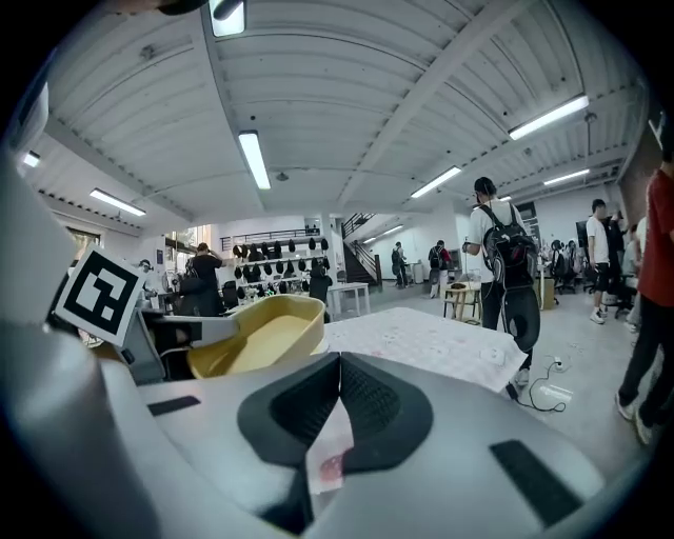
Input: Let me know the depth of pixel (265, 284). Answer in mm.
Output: Approximately 3158mm.
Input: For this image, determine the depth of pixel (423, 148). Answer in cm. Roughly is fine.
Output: Approximately 213cm.
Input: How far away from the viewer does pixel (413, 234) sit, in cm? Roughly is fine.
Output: Approximately 505cm.
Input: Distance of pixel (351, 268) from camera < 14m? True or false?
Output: True.
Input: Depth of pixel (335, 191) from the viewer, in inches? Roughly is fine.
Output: Approximately 139in.
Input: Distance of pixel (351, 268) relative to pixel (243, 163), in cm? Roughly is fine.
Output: Approximately 458cm.
